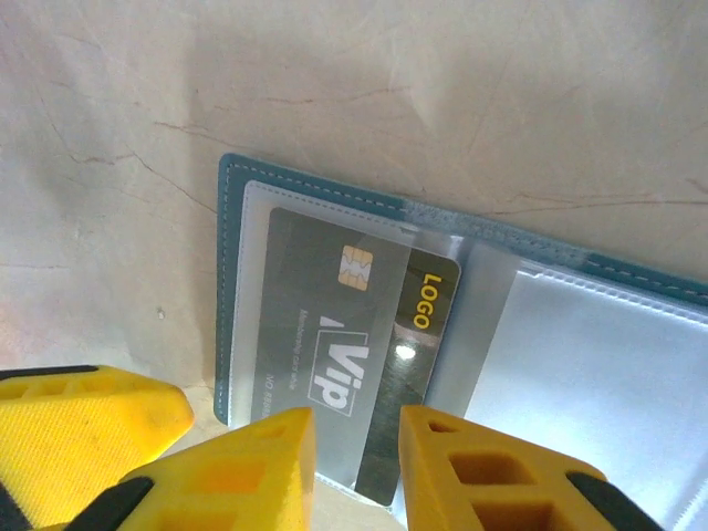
The picture puts the point at (270,393) at a depth of 0.141 m.
Of the two, the point at (44,471) and the point at (445,259), the one nearest the camera is the point at (445,259).
The distance from the camera to the point at (69,148) minus the distance to the point at (405,242) comes out to 0.061 m.
The range offset of the point at (168,291) beyond the point at (157,475) is 0.100 m.
The actual distance between the point at (168,291) and the point at (69,148) is close to 0.068 m.
From the point at (157,475) to the point at (405,242) it is 0.070 m.
